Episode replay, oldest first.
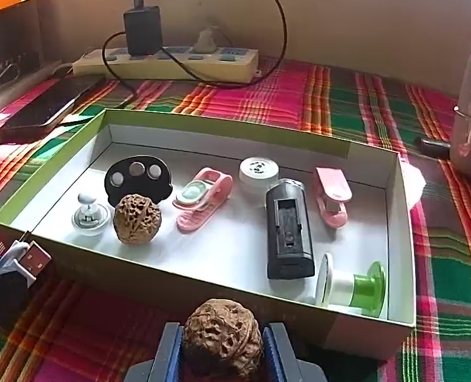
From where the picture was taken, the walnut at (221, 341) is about 98 millimeters away.
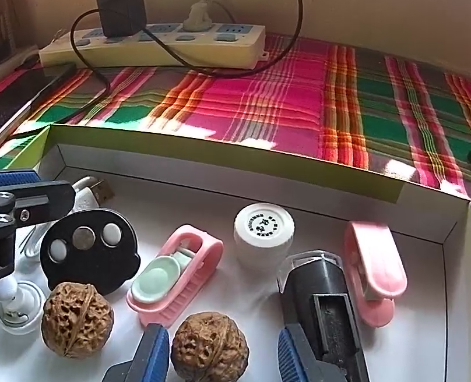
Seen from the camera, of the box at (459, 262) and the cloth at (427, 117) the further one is the cloth.
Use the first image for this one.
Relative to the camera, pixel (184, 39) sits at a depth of 532 millimeters.
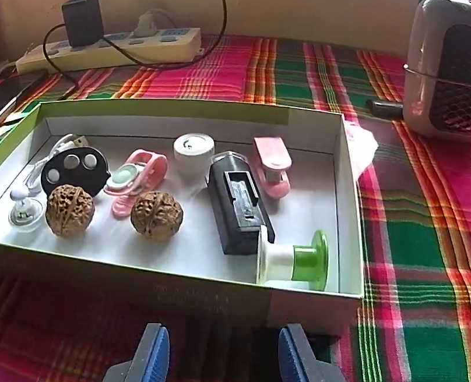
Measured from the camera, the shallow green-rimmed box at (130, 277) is 145 millimeters away.
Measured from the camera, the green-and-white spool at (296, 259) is 157 millimeters away.
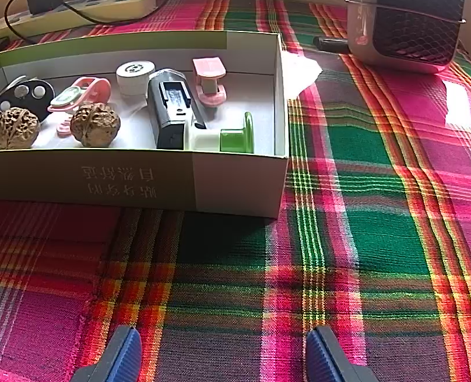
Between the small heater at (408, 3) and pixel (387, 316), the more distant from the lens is the small heater at (408, 3).
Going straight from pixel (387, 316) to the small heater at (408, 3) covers 262 millimeters.
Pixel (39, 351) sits 111 millimeters from the camera.
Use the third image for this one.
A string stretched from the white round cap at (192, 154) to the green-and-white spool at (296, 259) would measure 103 millimeters.
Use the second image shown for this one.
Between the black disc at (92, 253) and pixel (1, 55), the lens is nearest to the black disc at (92, 253).
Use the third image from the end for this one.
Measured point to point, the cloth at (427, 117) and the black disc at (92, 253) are 286 millimeters apart.
